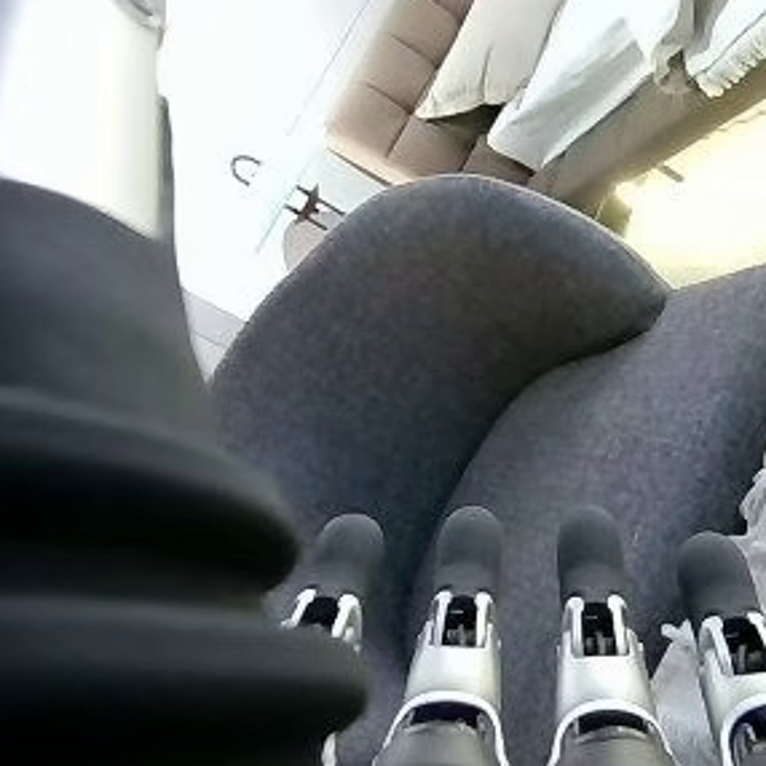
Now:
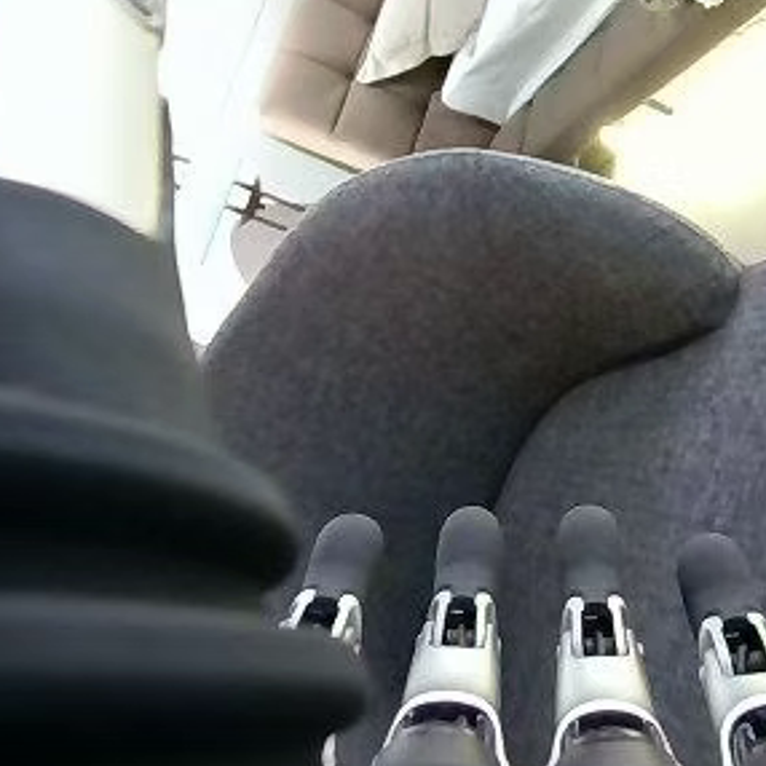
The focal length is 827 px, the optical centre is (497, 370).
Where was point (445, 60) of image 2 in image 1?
[495, 108]
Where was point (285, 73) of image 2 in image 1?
[353, 101]
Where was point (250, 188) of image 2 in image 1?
[308, 193]
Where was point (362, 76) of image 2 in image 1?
[421, 112]
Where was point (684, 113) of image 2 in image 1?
[692, 183]
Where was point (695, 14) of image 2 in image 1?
[701, 101]
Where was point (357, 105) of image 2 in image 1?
[412, 136]
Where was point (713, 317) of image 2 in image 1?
[643, 323]
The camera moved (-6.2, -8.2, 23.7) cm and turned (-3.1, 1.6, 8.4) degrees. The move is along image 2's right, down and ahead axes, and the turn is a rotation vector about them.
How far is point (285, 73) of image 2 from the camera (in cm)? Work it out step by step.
Match in image 1: (353, 101)
Lens distortion: small
With the camera's turn undone = (353, 101) rotated by (3.1, -1.6, -8.4) degrees = (284, 75)
Disparity in y = 75 - 73 = 2 px, too small to triangulate
Depth ≈ 235.7 cm
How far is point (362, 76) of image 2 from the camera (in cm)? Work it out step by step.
Match in image 1: (421, 112)
Lens distortion: small
With the camera's turn undone = (421, 112) rotated by (3.1, -1.6, -8.4) degrees = (355, 77)
Disparity in x = 355 - 362 = -7 px, too small to triangulate
Depth ≈ 243.1 cm
